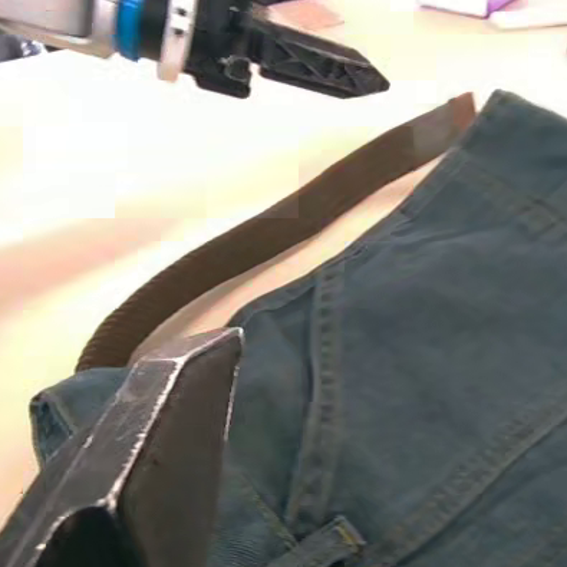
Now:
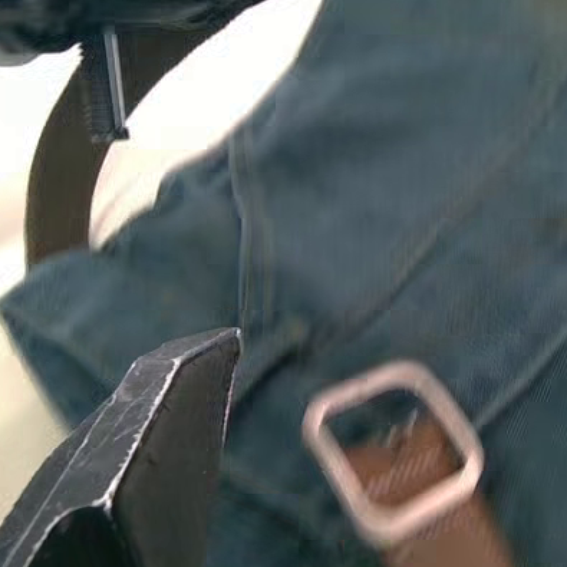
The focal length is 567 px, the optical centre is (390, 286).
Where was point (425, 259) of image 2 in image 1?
[507, 492]
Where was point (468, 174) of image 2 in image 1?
[564, 399]
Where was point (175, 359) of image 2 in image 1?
on the gripper
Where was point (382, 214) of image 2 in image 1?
[465, 420]
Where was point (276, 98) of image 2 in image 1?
[372, 249]
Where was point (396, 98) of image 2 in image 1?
[497, 287]
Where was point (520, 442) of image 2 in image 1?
out of view
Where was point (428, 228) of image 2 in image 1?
[514, 454]
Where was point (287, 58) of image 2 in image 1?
[389, 207]
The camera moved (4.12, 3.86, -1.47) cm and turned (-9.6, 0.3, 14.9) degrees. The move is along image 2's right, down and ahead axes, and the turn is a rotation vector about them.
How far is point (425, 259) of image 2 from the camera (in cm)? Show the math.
In image 1: (507, 492)
Lens distortion: small
Corrected for the turn = (507, 492) rotated by (9.6, -0.3, -14.9) degrees = (534, 356)
Parallax in x = 534 - 425 = 109 px
Pixels from centre = 534 - 390 = 144 px
Depth = (focal length * move right - pixels from centre * move ahead) / parallax = (567 * 4.12 - 144 * (-1.47)) / 109 = (2336.04 - (-211.68)) / 109 = 2547.72 / 109 = 23.4 cm
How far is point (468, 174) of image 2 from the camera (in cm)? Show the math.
In image 1: (564, 399)
Lens distortion: small
Corrected for the turn = (564, 399) rotated by (9.6, -0.3, -14.9) degrees = (569, 256)
Parallax in x = 569 - 468 = 101 px
Pixels from centre = 569 - 390 = 179 px
Depth = (focal length * move right - pixels from centre * move ahead) / parallax = (567 * 4.12 - 179 * (-1.47)) / 101 = (2336.04 - (-263.13)) / 101 = 2599.17 / 101 = 25.7 cm
